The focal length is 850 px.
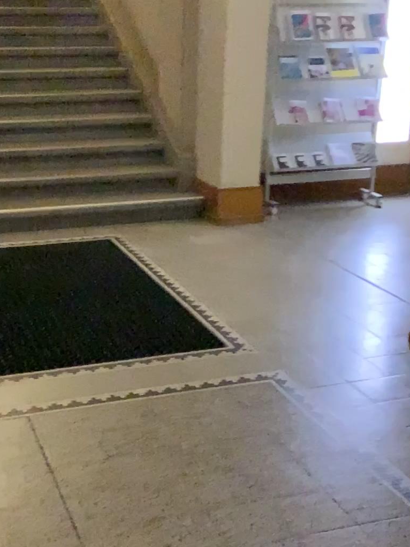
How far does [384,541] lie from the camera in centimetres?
244

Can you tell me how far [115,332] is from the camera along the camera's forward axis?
3.94 m

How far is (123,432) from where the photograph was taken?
3.01m

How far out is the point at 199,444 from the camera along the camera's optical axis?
294cm

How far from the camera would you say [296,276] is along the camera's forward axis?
4845 mm

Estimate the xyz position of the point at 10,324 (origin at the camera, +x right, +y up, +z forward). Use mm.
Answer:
(-927, -243, 4001)

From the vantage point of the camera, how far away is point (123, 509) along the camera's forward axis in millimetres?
2538

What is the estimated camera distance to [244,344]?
385cm

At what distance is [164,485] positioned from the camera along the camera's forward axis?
8.79ft

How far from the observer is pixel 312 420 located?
10.3 ft
